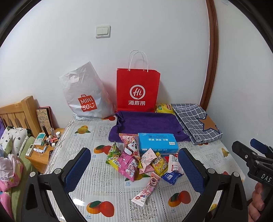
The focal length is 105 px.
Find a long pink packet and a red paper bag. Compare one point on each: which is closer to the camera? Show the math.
Long pink packet: at (147, 189), depth: about 25.6 cm
Red paper bag: at (137, 90), depth: about 55.6 cm
Comparison: 25.6 < 55.6
Closer to the camera: long pink packet
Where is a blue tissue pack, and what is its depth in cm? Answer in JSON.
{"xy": [157, 143], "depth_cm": 38.0}
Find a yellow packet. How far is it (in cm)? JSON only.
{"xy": [164, 108], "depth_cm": 66.1}
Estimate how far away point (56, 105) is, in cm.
65.3
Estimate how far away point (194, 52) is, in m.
0.552
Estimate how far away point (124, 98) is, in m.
0.576
